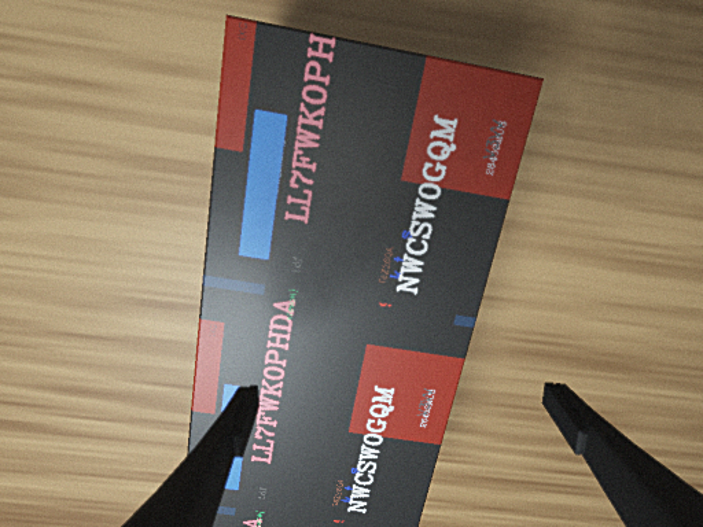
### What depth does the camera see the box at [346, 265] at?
From where the picture was taken, the box at [346, 265] is about 5.0 inches away.

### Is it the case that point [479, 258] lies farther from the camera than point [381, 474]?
No.

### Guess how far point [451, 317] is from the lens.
By my estimate, point [451, 317] is 5.2 inches from the camera.

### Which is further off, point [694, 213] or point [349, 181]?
Of the pair point [694, 213] and point [349, 181], the one farther out is point [694, 213].

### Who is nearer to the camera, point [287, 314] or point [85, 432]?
Of point [287, 314] and point [85, 432], the lower depth value goes to point [287, 314].

